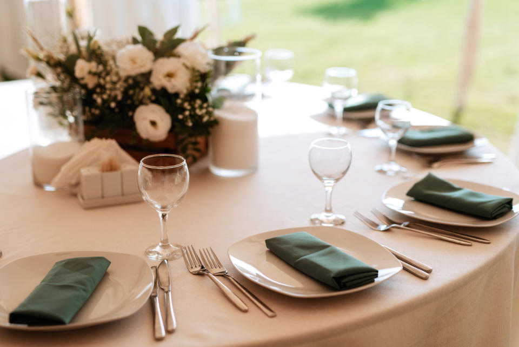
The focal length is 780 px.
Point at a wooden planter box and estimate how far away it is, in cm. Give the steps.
Location: (140, 143)
Endpoints: (85, 133), (206, 152)
Apparent size = sqrt((206 - 85)**2 + (152 - 133)**2) = 122 px
Physical size ~ 24.9 cm
Distance from the camera = focal length * physical size / apparent size = 780 * 24.9 / 122 = 159.2 cm
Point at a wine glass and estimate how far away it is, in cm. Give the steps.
Location: (163, 195)
Endpoints: (163, 154), (164, 258)
Apparent size = sqrt((164 - 163)**2 + (258 - 154)**2) = 104 px
Physical size ~ 15.7 cm
Distance from the camera = focal length * physical size / apparent size = 780 * 15.7 / 104 = 117.8 cm
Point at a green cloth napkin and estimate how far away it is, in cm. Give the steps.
Location: (321, 260)
Endpoints: (266, 240), (373, 281)
Apparent size = sqrt((373 - 266)**2 + (281 - 240)**2) = 115 px
Physical size ~ 16.7 cm
Distance from the camera = focal length * physical size / apparent size = 780 * 16.7 / 115 = 113.3 cm
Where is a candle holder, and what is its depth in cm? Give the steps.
Location: (53, 130)
Endpoints: (48, 190), (57, 85)
Apparent size = sqrt((57 - 48)**2 + (190 - 85)**2) = 105 px
Physical size ~ 20.4 cm
Distance from the camera = focal length * physical size / apparent size = 780 * 20.4 / 105 = 151.5 cm
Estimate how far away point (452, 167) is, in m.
1.601
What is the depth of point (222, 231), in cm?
132.2
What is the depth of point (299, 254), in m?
1.169
